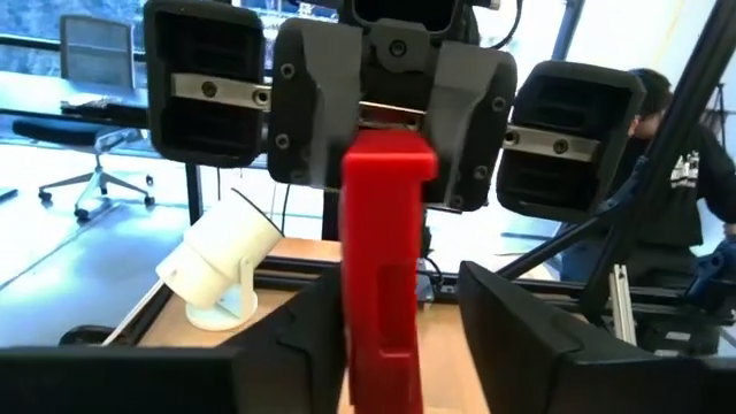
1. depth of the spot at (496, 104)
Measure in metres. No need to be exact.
0.13 metres
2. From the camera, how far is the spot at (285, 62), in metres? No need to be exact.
0.13 metres
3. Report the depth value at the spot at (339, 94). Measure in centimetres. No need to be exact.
12 centimetres
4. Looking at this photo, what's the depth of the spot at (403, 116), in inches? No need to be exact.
6 inches
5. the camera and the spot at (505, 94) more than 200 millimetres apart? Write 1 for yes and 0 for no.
0
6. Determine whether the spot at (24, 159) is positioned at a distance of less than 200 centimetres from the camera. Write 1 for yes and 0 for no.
0
